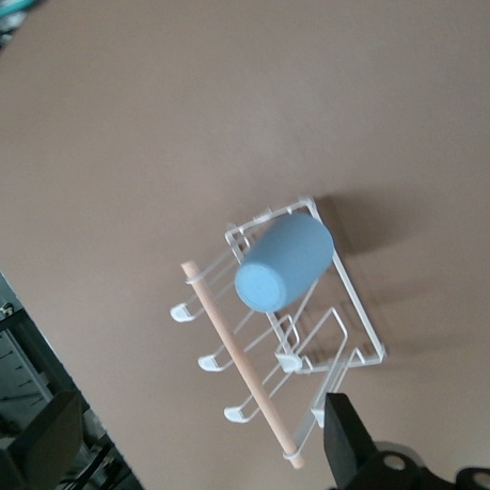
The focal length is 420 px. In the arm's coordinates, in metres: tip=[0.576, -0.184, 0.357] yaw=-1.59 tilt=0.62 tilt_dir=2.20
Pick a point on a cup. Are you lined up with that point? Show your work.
Cup: at (284, 264)
Spot straight below the gripper: (382, 189)
Offset right in the picture: about -0.052 m
Offset up in the picture: about -0.037 m
Picture right, in the arm's axes = (cos(yaw), sin(yaw)) = (cos(-1.59), sin(-1.59)) = (-0.019, -1.000)
Picture up, in the arm's axes = (-sin(yaw), cos(yaw)) = (1.000, -0.019)
Move = offset right * picture right + offset up * picture up = -0.052 * (-0.019, -1.000) + (-0.037) * (1.000, -0.019) = (-0.036, 0.053) m
Target = tip + move = (0.576, -0.184) + (-0.036, 0.053) = (0.540, -0.131) m
Distance to move = sqrt((-0.036)^2 + 0.053^2) = 0.064 m
Lined up (within 0.02 m)? 0.064 >= 0.02, so no
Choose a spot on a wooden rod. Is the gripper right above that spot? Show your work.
Wooden rod: at (241, 366)
Spot straight below the gripper: (382, 189)
Offset right in the picture: about -0.083 m
Offset up in the picture: about -0.147 m
Picture right, in the arm's axes = (cos(yaw), sin(yaw)) = (cos(-1.59), sin(-1.59)) = (-0.019, -1.000)
Picture up, in the arm's axes = (-sin(yaw), cos(yaw)) = (1.000, -0.019)
Move = offset right * picture right + offset up * picture up = -0.083 * (-0.019, -1.000) + (-0.147) * (1.000, -0.019) = (-0.145, 0.086) m
Target = tip + move = (0.576, -0.184) + (-0.145, 0.086) = (0.431, -0.098) m
Distance to move = sqrt((-0.145)^2 + 0.086^2) = 0.169 m
Lined up (within 0.02 m)? 0.169 >= 0.02, so no
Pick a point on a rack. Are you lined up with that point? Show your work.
Rack: at (353, 321)
Spot straight below the gripper: (382, 189)
Offset right in the picture: about -0.013 m
Offset up in the picture: about -0.177 m
Picture right, in the arm's axes = (cos(yaw), sin(yaw)) = (cos(-1.59), sin(-1.59)) = (-0.019, -1.000)
Picture up, in the arm's axes = (-sin(yaw), cos(yaw)) = (1.000, -0.019)
Move = offset right * picture right + offset up * picture up = -0.013 * (-0.019, -1.000) + (-0.177) * (1.000, -0.019) = (-0.177, 0.016) m
Target = tip + move = (0.576, -0.184) + (-0.177, 0.016) = (0.399, -0.168) m
Distance to move = sqrt((-0.177)^2 + 0.016^2) = 0.178 m
Lined up (within 0.02 m)? 0.178 >= 0.02, so no
